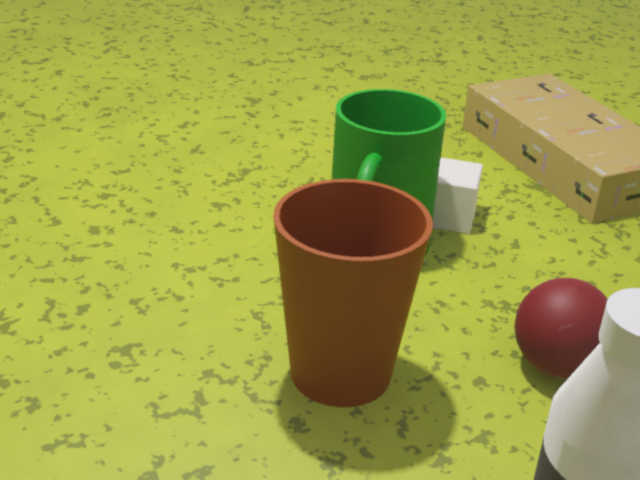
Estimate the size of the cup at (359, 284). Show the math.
Actual size ≈ 12.1 cm
Edge pixels: (348, 179), (372, 401)
Apparent size = √((372 − 348)² + (401 − 179)²) = 223 px
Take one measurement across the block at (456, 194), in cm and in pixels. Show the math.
Actual size ≈ 5.1 cm
Edge pixels: (451, 230), (462, 161)
Apparent size = √((462 − 451)² + (230 − 161)²) = 70 px
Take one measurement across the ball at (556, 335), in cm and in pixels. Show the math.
Actual size ≈ 5.5 cm
Edge pixels: (549, 375), (567, 277)
Apparent size = √((567 − 549)² + (375 − 277)²) = 100 px
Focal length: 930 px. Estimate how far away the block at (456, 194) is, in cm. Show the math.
Depth = focal length × actual size ÷ apparent size = 930 × 5.1 ÷ 70 = 67.8 cm
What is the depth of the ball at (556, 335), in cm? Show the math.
Depth = focal length × actual size ÷ apparent size = 930 × 5.5 ÷ 100 = 51.1 cm
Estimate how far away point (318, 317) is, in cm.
46.4
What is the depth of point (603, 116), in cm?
75.0
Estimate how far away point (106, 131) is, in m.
0.772
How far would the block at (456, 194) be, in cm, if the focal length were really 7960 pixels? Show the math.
Depth = focal length × actual size ÷ apparent size = 7960 × 5.1 ÷ 70 = 579.9 cm
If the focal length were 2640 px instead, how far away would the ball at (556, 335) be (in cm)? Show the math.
Depth = focal length × actual size ÷ apparent size = 2640 × 5.5 ÷ 100 = 145.2 cm
